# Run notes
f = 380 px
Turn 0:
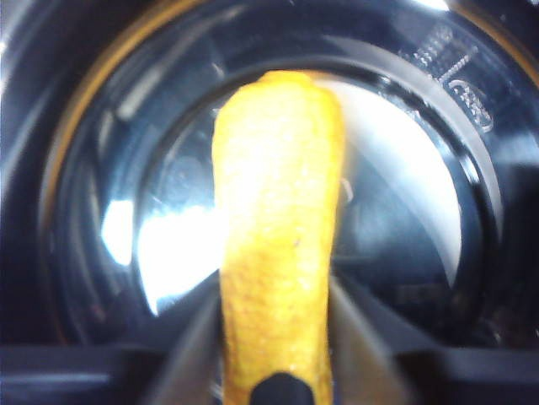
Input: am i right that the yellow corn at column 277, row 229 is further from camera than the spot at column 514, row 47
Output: no
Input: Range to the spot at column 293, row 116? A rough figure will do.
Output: 11 centimetres
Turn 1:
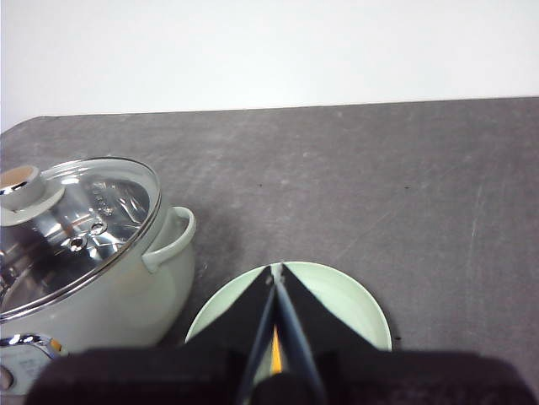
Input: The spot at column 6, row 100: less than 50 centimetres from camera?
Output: no
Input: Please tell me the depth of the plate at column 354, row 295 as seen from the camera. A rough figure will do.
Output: 40 centimetres
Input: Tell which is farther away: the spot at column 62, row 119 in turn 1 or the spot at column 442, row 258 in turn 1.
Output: the spot at column 62, row 119 in turn 1
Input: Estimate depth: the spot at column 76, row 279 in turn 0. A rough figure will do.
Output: 13 centimetres
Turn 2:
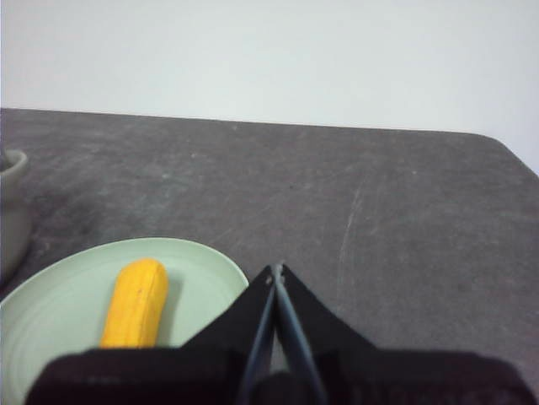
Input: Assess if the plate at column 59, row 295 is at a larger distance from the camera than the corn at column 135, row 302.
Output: yes
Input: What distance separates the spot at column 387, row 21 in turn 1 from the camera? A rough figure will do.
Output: 68 centimetres
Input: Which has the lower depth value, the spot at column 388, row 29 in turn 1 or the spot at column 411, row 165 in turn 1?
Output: the spot at column 411, row 165 in turn 1
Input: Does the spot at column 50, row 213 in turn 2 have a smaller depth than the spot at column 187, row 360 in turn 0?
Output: no
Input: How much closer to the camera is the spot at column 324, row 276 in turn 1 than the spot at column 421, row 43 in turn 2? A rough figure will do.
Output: 27 centimetres
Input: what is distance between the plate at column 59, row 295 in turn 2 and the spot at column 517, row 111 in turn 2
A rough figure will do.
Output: 80 centimetres
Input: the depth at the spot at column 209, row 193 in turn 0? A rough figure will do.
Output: 15 centimetres
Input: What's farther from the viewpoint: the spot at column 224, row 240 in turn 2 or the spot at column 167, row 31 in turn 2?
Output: the spot at column 167, row 31 in turn 2
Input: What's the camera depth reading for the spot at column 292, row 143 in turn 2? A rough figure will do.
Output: 69 centimetres
